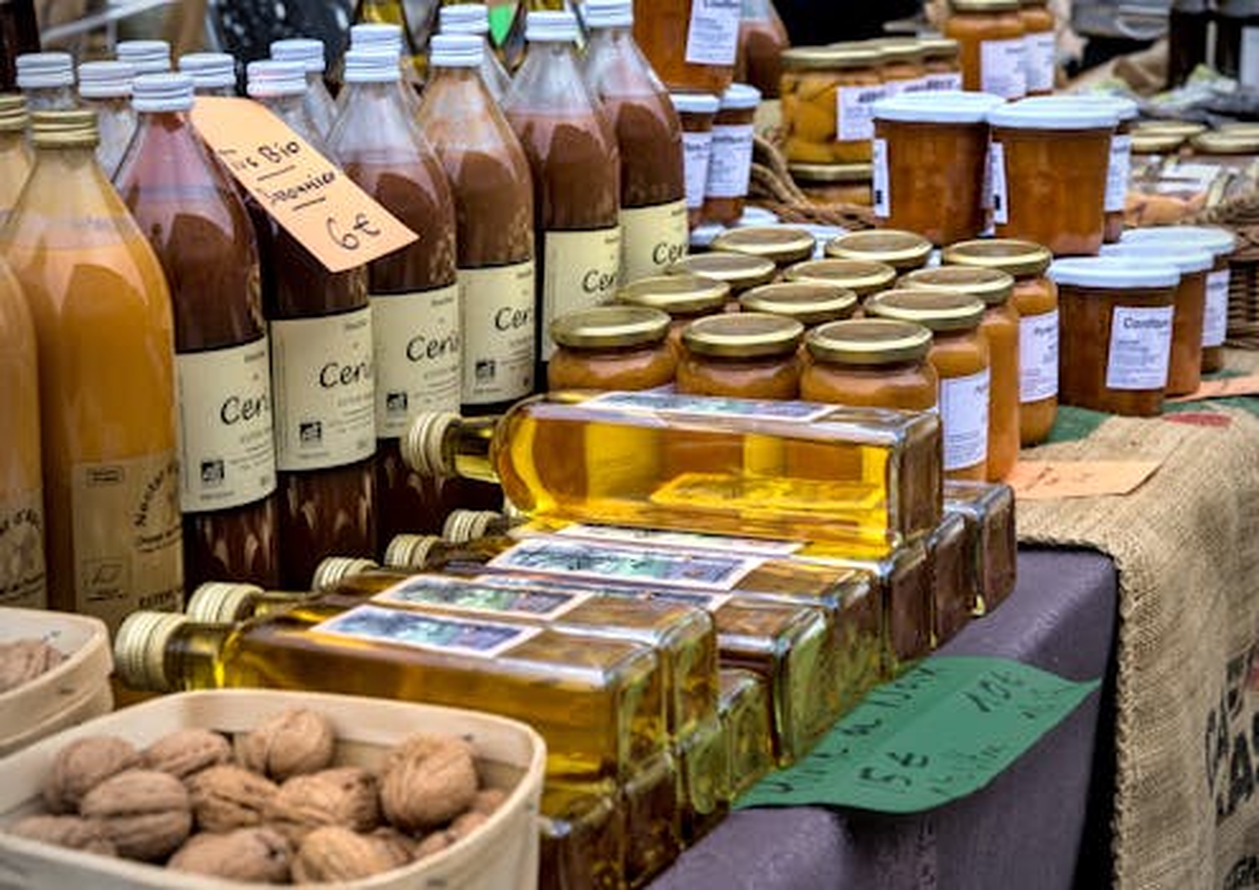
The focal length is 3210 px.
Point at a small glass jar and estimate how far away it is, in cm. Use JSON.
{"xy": [1028, 324], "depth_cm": 207.1}
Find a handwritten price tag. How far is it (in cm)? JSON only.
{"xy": [298, 184], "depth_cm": 163.1}
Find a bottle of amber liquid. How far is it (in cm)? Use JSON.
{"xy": [306, 382], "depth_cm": 165.5}
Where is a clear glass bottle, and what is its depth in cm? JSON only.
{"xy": [209, 339], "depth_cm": 157.7}
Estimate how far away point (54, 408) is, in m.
1.501
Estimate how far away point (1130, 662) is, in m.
1.882
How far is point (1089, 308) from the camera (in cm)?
218.1
